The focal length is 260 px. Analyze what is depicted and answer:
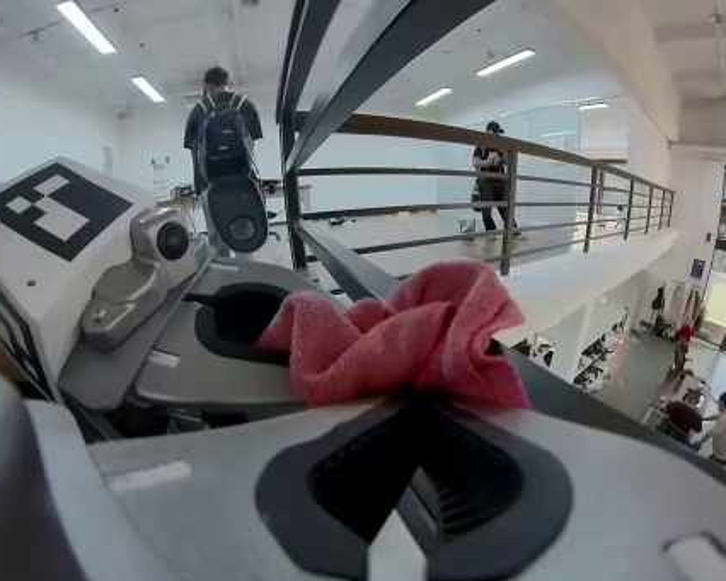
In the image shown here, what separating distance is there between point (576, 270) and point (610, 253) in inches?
35.19

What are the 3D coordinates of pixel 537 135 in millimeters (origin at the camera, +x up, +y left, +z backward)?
(2899, -3130, -3555)

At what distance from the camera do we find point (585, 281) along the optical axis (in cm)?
154.2

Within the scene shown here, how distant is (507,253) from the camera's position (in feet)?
4.613

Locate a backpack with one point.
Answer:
[224, 135]

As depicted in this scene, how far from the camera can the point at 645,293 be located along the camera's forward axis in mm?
3933

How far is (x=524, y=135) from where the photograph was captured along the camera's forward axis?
150.28 inches

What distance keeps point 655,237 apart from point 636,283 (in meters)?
2.316

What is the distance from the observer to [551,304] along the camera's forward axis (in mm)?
1380

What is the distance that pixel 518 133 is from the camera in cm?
390.7

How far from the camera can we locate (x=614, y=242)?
6.714ft

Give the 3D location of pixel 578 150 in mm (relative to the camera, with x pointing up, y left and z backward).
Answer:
(2312, -3460, -2928)

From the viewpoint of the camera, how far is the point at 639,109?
1.861 meters
